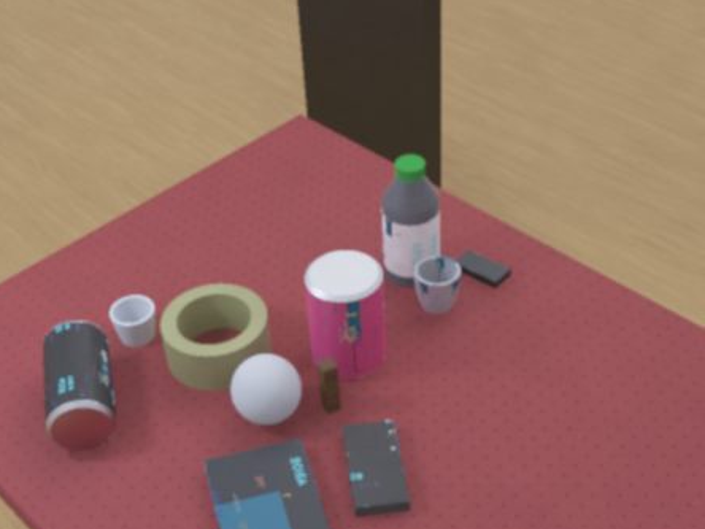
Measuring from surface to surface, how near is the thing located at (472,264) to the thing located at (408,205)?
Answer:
14 mm
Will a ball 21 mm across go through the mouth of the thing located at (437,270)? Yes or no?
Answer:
Yes
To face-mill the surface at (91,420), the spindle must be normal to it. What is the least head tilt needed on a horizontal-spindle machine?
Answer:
0°
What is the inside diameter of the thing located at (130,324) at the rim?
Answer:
41 mm
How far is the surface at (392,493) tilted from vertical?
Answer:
90°
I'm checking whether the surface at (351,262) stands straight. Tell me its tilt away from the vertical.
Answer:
90°
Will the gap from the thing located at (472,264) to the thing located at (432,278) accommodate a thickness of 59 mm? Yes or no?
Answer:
No
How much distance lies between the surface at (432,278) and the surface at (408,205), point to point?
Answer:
91 mm
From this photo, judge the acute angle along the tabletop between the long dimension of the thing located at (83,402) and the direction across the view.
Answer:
77°
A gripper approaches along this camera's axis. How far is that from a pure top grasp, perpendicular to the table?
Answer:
50°
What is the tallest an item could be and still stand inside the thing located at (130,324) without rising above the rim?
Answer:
30 mm
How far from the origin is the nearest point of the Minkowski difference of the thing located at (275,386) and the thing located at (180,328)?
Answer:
16 mm
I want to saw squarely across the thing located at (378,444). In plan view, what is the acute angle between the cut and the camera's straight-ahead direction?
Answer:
83°
